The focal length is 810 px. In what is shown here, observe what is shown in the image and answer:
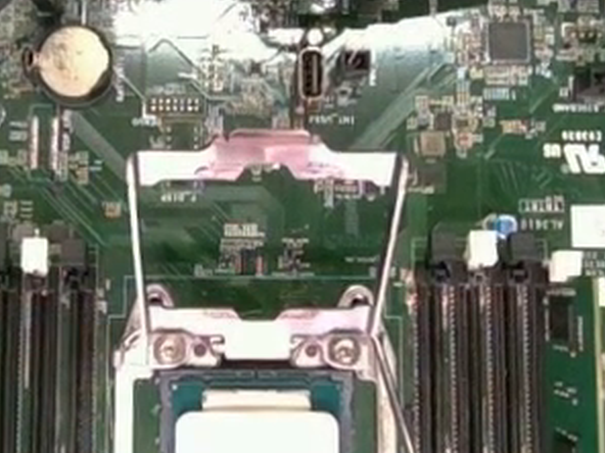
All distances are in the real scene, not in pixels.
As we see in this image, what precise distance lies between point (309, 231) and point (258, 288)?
21 millimetres

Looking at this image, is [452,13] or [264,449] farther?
[452,13]

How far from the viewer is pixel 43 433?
0.210 m

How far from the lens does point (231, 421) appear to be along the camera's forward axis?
0.212 metres

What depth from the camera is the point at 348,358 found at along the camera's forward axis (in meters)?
0.219

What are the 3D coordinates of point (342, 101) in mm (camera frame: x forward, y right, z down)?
(231, 11, -35)

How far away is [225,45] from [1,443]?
0.412ft

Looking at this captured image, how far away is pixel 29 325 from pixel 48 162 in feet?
0.149

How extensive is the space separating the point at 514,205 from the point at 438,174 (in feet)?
0.074

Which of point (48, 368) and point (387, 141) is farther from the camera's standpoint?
point (387, 141)

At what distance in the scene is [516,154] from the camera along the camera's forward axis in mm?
235

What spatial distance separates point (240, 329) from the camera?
0.218m

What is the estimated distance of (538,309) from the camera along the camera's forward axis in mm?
225

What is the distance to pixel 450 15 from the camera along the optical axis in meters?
0.236

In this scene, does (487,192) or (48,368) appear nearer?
(48,368)

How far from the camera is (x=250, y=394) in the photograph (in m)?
0.214

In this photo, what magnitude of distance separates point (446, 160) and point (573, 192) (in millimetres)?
36

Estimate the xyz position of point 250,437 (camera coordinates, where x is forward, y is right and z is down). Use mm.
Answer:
(212, -14, 55)

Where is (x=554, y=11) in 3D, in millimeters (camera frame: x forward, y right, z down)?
(239, 72, -62)

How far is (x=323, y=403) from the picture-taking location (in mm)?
218

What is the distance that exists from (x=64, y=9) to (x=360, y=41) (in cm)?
8.5
